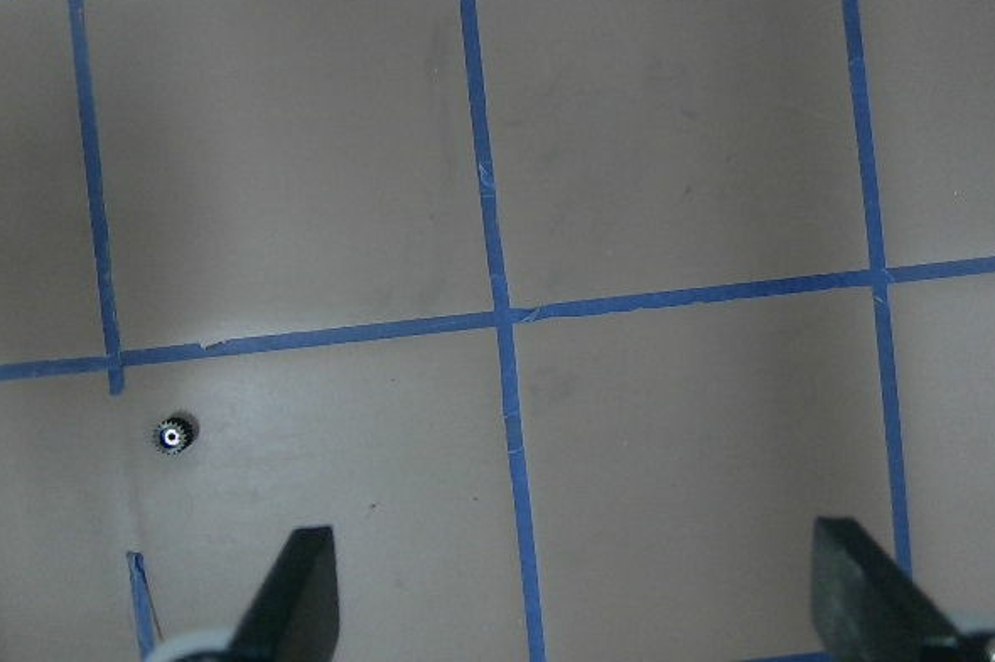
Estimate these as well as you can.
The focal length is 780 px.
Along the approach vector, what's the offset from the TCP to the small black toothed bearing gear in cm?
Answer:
about 32.0 centimeters
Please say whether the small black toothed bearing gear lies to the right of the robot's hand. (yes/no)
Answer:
no
